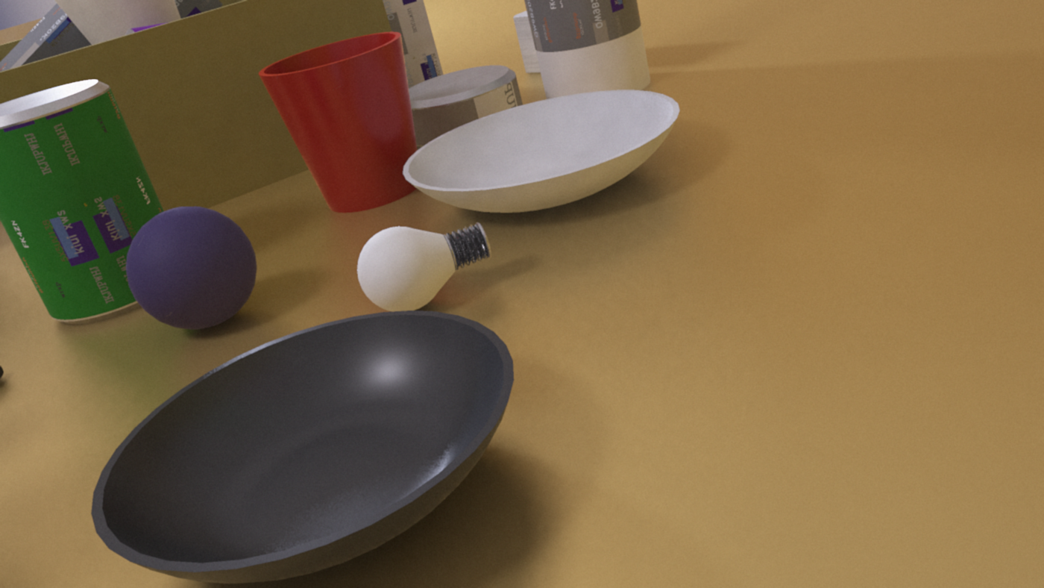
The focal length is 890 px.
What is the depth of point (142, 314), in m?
0.457
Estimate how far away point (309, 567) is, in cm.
21.8
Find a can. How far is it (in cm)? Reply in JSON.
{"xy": [461, 99], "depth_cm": 58.3}
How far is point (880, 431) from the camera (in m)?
0.243
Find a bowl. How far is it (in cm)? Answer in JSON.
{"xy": [543, 151], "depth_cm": 52.7}
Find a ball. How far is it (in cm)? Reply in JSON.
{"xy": [191, 267], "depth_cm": 38.7}
